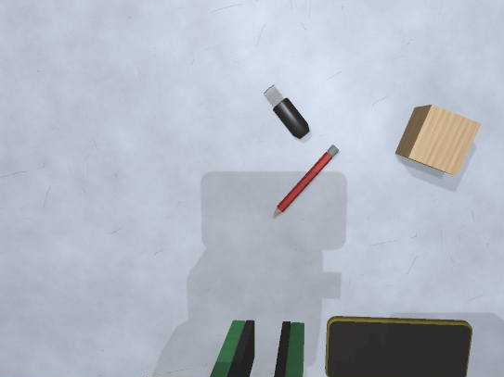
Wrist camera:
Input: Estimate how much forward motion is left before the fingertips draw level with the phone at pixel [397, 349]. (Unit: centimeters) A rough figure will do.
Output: Around 25 cm to go.
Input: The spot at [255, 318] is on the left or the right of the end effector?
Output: It's left for the spot at [255, 318].
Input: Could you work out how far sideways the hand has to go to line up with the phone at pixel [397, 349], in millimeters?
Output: Approximately 95 mm to the right.
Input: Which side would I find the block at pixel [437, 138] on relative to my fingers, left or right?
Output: Right for the block at pixel [437, 138].
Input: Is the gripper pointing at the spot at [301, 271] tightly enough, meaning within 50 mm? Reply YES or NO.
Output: NO
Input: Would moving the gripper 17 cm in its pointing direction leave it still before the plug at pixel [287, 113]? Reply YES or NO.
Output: YES
